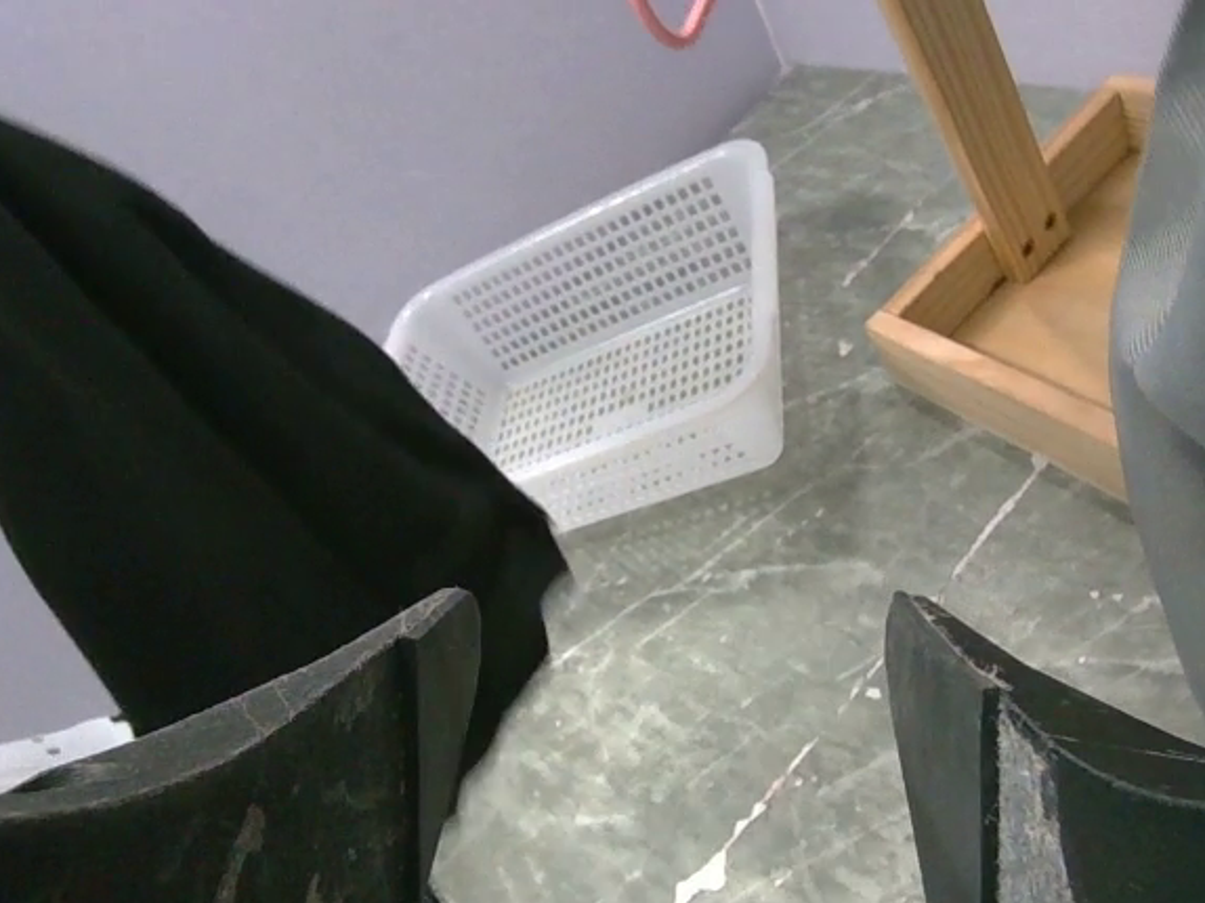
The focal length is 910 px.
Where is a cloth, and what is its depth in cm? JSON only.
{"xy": [240, 494], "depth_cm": 26.5}
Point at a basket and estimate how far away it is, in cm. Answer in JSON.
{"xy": [586, 347], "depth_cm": 77.5}
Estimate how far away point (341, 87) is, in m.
0.700
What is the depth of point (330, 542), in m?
0.282
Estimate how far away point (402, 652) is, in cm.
11.3
